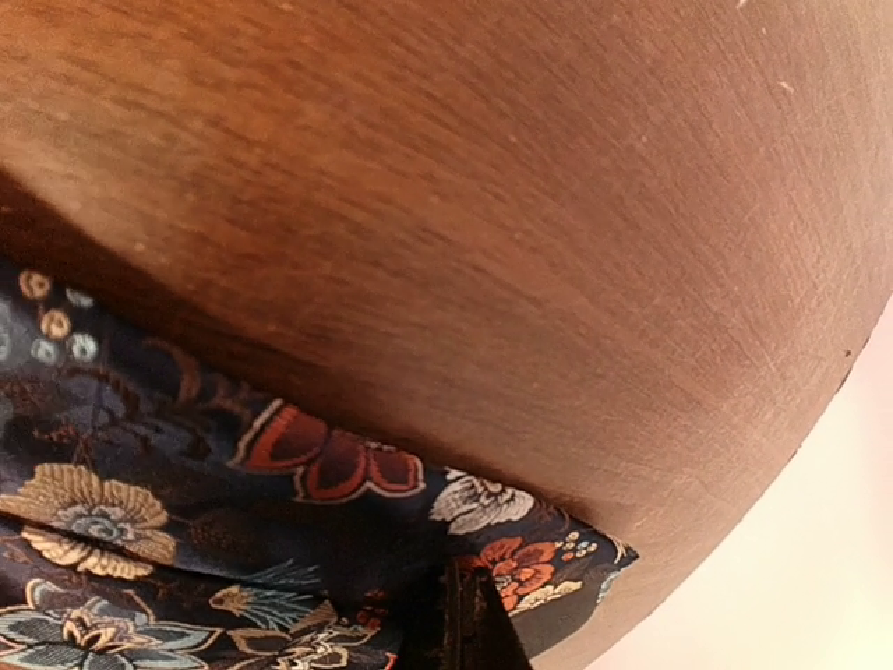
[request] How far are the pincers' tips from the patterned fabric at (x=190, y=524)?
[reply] about 6.1 cm
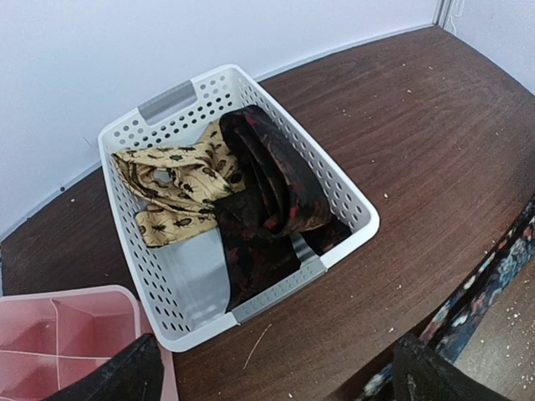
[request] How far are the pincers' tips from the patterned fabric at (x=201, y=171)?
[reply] about 22.7 cm
